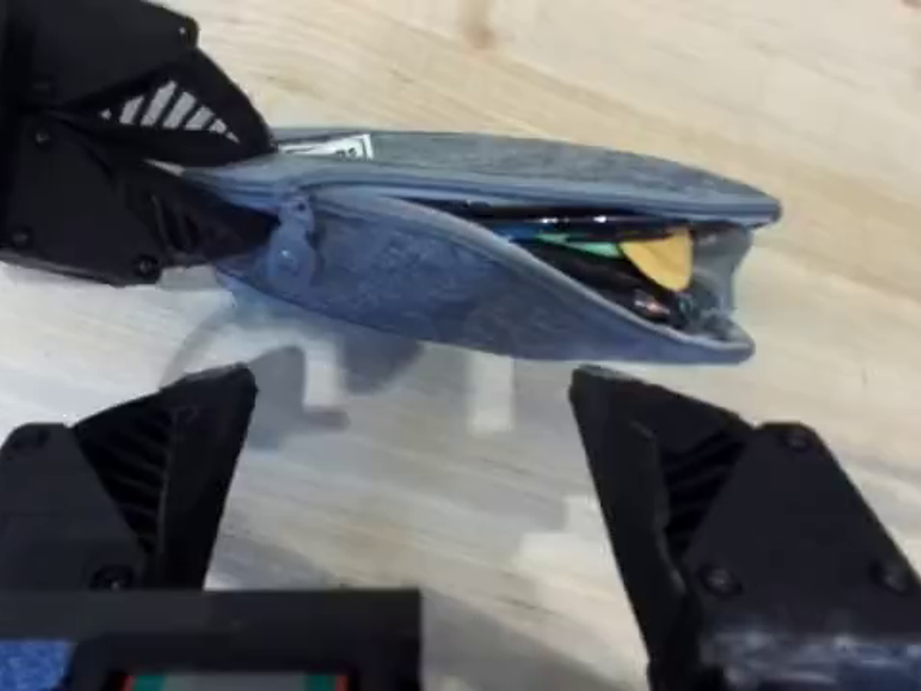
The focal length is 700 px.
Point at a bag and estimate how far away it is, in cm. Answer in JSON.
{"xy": [394, 250], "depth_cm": 24.8}
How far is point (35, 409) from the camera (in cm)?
30.9
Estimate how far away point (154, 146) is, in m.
0.233
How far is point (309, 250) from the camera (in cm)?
24.3
